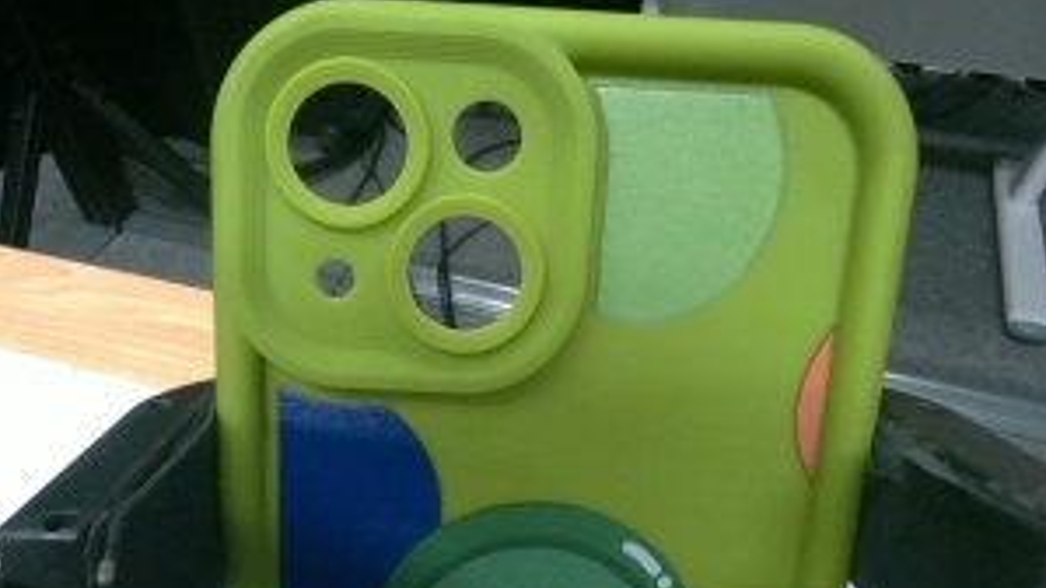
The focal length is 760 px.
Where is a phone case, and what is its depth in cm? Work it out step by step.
Position in the image: (561, 208)
Opposite edges: (222, 402), (876, 402)
Size in the image = 876 − 222 = 654 px
Actual size ≈ 6.9 cm
Depth = focal length × actual size / size in the image = 760 × 6.9 / 654 = 8.0 cm
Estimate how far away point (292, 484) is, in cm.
8.3
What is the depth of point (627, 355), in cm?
7.9
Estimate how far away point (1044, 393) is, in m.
1.190
